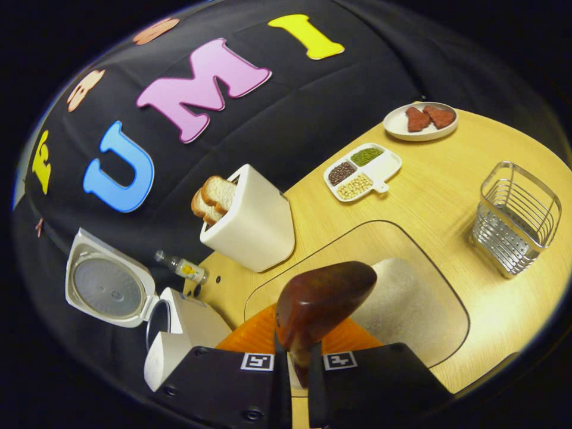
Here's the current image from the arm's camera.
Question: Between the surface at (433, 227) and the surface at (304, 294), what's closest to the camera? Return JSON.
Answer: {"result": "surface at (304, 294)"}

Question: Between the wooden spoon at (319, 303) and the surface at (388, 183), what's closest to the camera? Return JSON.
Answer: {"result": "wooden spoon at (319, 303)"}

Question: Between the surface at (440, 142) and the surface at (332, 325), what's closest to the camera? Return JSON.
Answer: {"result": "surface at (332, 325)"}

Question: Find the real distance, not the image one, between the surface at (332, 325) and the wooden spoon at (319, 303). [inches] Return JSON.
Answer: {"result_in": 0.8}

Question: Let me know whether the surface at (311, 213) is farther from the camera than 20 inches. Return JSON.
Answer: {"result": false}

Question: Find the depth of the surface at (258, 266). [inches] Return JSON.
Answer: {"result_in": 15.1}

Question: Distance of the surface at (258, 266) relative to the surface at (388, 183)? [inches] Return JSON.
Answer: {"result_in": 12.7}

